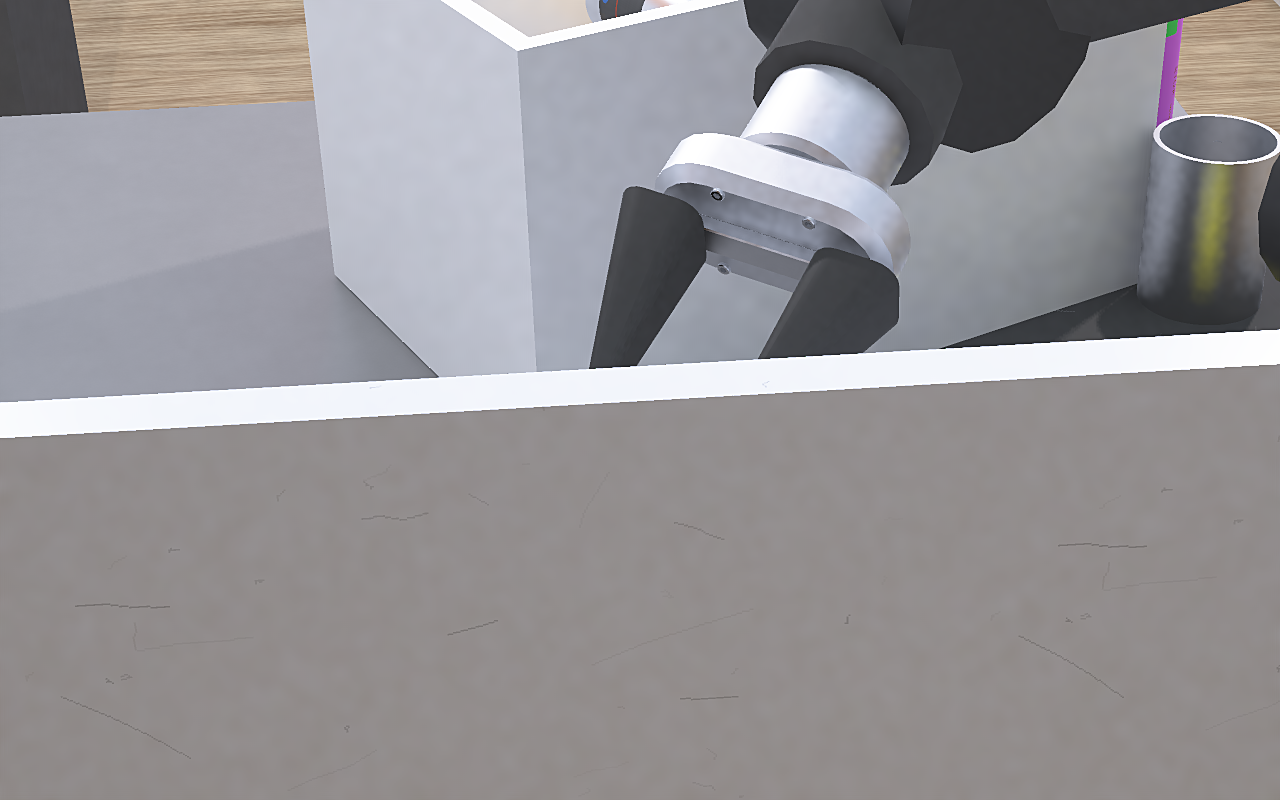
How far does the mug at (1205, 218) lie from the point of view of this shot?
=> 109cm
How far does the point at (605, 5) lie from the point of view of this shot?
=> 108cm
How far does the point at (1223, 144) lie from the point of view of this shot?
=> 113cm
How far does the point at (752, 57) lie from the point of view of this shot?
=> 96cm
